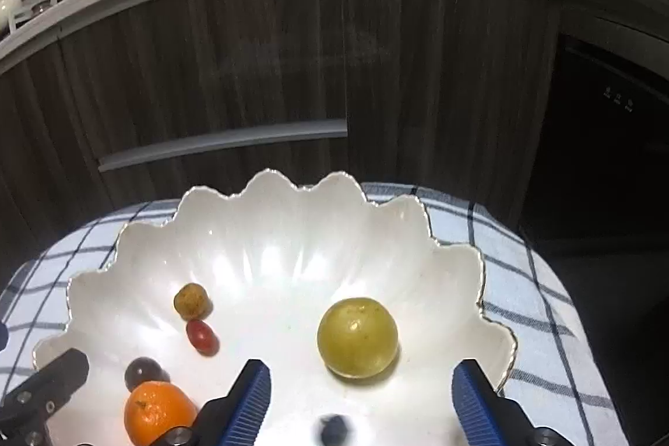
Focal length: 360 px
Q: The green grape remains still. In the picture, must the white scalloped bowl @ (x=276, y=252) travel down or up to get to it?
A: down
Q: if the fingers only open to 1 inch, is the green grape too wide for them?
A: yes
